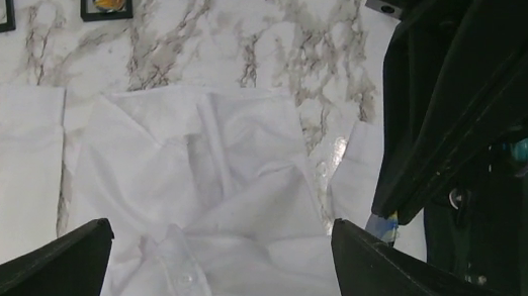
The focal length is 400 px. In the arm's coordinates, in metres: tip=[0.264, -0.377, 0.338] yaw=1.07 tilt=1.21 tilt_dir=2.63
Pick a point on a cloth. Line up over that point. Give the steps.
Cloth: at (14, 155)
Spot straight below the gripper: (222, 276)
Error right in the picture ≈ -0.251 m
Error up in the picture ≈ 0.154 m
Picture right, in the arm's axes = (cos(yaw), sin(yaw)) = (cos(1.07), sin(1.07)) = (0.480, 0.877)
Picture up, in the arm's axes = (-sin(yaw), cos(yaw)) = (-0.877, 0.480)
Move = error right · picture right + error up · picture up = -0.251 · (0.480, 0.877) + 0.154 · (-0.877, 0.480) = (-0.256, -0.146) m
Target = tip + move = (0.264, -0.377) + (-0.256, -0.146) = (0.008, -0.523) m
Length of the move = √((-0.256)² + (-0.146)²) = 0.295 m
Lined up already (within 0.02 m)? 0.295 ≥ 0.02, so no
